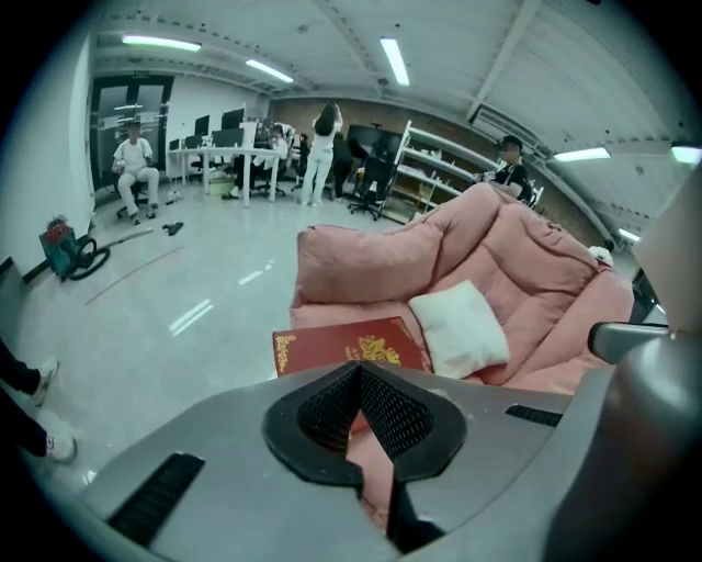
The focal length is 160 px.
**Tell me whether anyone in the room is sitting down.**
Yes, someone is sitting down.

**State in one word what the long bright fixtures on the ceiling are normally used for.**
Lighting

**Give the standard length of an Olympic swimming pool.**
50 metres

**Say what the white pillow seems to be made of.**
Soft fabric

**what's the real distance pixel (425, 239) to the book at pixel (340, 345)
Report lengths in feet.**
approx 1.1ft

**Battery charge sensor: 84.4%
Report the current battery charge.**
84.4%

